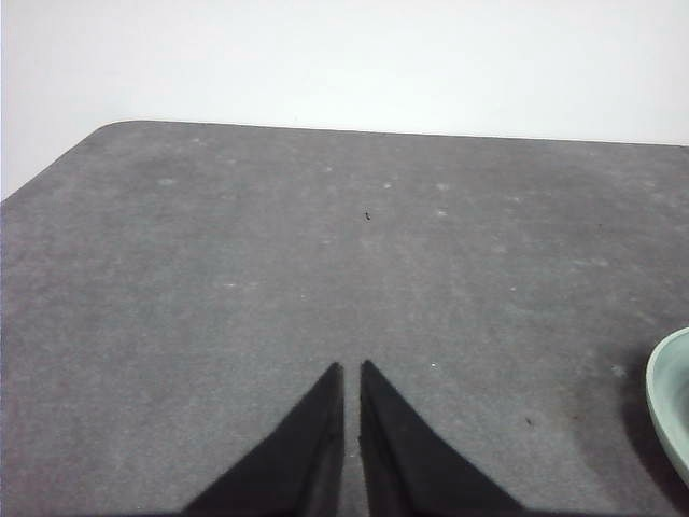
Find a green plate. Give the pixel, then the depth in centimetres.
[670, 405], 29 cm
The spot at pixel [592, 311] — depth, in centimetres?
37 cm
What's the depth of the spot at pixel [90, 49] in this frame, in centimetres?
64 cm
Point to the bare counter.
[323, 248]
